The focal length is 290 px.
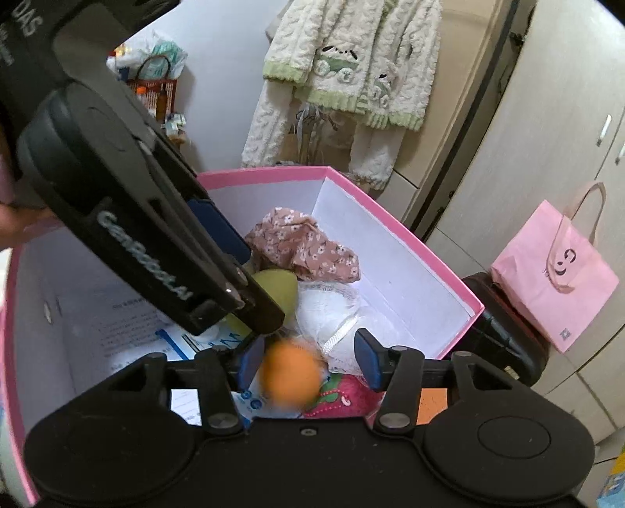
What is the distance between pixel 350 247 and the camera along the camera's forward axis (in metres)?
0.291

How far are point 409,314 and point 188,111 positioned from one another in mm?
1342

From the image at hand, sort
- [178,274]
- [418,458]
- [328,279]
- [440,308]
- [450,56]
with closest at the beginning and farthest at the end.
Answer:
[418,458] → [178,274] → [328,279] → [440,308] → [450,56]

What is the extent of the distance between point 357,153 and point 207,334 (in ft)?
3.343

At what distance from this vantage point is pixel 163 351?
8.10 inches

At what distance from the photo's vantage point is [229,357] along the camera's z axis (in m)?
0.102

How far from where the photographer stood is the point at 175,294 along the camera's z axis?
83mm

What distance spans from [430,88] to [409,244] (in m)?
0.849

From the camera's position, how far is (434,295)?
225mm

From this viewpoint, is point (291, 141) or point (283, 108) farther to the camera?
point (291, 141)

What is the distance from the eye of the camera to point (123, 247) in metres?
0.064

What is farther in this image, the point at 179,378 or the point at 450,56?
the point at 450,56

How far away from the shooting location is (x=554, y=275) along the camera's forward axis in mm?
529

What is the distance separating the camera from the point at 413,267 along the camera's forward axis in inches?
9.36

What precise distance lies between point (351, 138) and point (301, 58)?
56.6cm

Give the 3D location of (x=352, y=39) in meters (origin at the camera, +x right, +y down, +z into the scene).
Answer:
(0.126, -0.647, 0.613)

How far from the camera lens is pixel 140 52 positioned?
72.3 centimetres

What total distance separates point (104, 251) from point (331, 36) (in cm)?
84.8

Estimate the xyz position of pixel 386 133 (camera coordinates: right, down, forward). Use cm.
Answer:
(29.1, -50.7, 96.2)

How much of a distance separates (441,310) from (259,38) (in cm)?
139.2

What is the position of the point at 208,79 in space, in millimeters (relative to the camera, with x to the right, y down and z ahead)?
(-447, -873, 1059)

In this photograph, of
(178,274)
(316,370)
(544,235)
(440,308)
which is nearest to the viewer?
(178,274)

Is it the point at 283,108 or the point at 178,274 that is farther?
the point at 283,108
